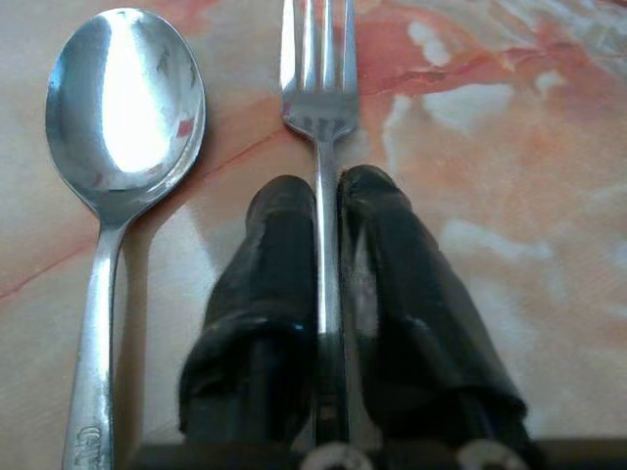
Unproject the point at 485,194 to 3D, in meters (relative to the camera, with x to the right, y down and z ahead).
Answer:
(0.052, -0.011, 0.119)

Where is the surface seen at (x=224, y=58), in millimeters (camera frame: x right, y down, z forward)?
(-29, -57, 131)

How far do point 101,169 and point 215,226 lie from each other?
0.108ft

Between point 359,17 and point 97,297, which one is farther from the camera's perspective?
point 359,17

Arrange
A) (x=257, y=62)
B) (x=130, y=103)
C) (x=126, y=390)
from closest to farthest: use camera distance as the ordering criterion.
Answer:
(x=126, y=390) < (x=130, y=103) < (x=257, y=62)

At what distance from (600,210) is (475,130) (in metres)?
0.044

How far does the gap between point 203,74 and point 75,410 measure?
0.326 ft

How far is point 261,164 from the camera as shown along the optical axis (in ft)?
0.364

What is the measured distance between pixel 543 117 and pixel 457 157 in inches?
1.55

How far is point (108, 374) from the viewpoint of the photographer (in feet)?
0.254

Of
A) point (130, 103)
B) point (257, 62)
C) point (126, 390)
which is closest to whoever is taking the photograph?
point (126, 390)

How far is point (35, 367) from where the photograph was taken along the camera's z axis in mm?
80

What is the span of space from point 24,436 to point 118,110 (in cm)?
7.7

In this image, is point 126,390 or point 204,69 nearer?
point 126,390

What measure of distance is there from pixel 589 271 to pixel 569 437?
43mm

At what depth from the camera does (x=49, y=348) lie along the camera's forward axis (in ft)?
0.270

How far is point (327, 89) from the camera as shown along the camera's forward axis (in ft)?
0.447

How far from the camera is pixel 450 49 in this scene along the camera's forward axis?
0.487ft

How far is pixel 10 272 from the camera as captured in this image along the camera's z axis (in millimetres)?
91

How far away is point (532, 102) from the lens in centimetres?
14.0

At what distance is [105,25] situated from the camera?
0.106 m

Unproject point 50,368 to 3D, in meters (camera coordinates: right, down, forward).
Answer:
(-0.053, 0.028, 0.080)

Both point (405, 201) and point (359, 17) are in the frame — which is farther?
point (359, 17)
